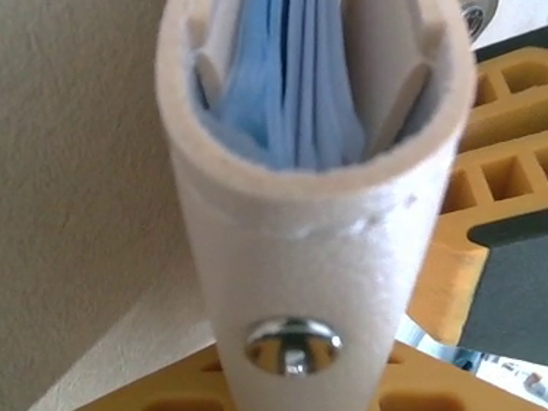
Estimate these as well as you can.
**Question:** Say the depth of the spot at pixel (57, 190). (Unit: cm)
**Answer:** Depth: 7.4 centimeters.

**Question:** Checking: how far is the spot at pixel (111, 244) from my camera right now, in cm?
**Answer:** It's roughly 8.8 centimeters from the lens.

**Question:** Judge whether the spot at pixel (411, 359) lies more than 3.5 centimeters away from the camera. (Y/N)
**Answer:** Y

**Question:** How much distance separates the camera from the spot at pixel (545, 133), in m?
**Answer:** About 0.112 meters from the camera.

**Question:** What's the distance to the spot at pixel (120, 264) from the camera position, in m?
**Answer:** 0.091 meters, roughly.

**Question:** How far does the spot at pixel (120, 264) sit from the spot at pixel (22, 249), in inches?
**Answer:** My estimate is 0.8 inches.

